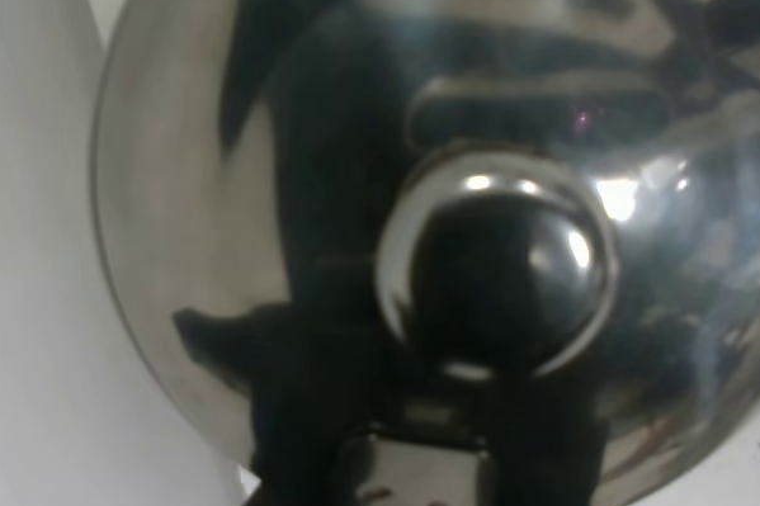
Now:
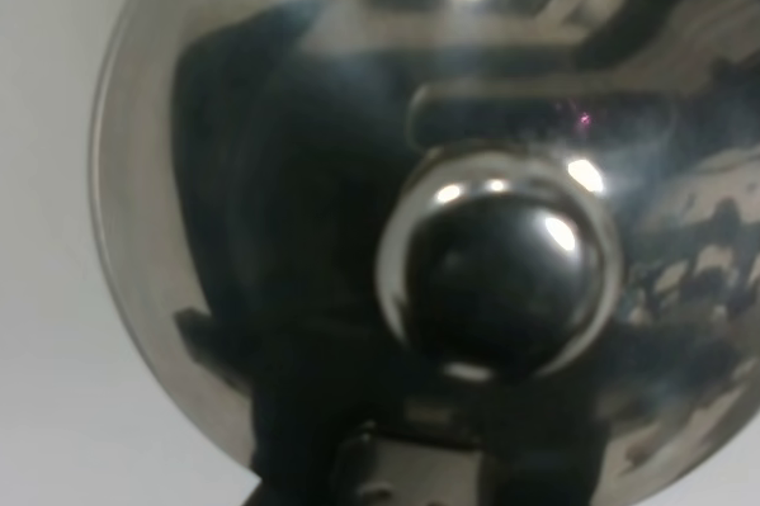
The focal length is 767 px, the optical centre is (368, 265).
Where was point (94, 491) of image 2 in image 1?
out of view
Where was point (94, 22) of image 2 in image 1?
out of view
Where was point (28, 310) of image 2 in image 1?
out of view
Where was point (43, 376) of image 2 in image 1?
out of view
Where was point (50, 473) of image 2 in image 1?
out of view
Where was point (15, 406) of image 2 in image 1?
out of view
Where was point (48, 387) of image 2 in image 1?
out of view
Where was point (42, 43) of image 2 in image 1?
out of view
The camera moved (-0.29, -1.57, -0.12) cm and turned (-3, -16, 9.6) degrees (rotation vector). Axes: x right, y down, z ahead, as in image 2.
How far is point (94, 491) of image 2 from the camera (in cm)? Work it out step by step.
Same point in image 1: out of view, so can't triangulate
Estimated depth ≈ 26.4 cm
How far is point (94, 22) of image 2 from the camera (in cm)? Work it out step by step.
Same point in image 1: out of view, so can't triangulate
Estimated depth ≈ 26.0 cm
